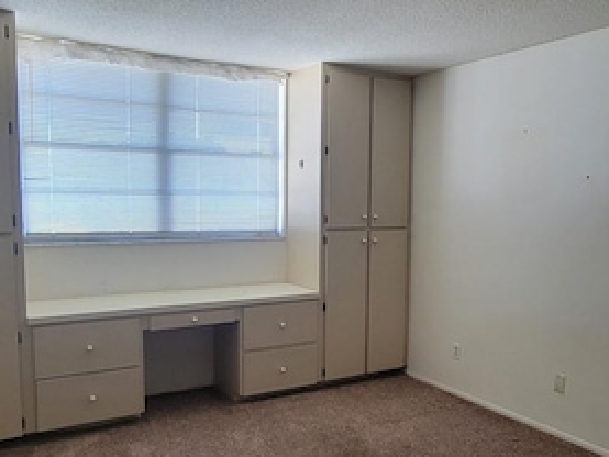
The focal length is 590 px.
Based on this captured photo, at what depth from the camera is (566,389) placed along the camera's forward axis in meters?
3.39

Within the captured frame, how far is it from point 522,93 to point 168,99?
2.36m

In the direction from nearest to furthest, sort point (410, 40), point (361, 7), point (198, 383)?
point (361, 7) → point (410, 40) → point (198, 383)

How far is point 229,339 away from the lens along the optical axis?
4109 mm

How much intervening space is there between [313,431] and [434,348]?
1345 millimetres

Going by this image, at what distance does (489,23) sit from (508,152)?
92 cm

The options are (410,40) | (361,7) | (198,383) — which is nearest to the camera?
(361,7)

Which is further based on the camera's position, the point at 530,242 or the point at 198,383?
the point at 198,383

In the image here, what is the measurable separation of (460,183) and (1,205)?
289 centimetres

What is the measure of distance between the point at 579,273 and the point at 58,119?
131 inches

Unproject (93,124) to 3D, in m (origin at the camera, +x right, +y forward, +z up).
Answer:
(-1.36, 3.95, 0.67)

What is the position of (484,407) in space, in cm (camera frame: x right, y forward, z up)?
(124, 390, -123)

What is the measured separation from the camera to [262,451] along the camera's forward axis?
323cm

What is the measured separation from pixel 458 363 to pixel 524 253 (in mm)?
999

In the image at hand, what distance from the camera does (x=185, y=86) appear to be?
4253 millimetres

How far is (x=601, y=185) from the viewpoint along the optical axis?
10.5 ft

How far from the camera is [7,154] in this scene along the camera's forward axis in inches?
128

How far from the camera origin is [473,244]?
405cm

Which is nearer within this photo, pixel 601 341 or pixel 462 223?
pixel 601 341

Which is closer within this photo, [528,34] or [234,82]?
[528,34]

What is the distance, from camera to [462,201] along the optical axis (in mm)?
4147

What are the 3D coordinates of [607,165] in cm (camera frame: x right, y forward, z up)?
(167, 318, 33)

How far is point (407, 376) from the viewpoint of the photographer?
181 inches
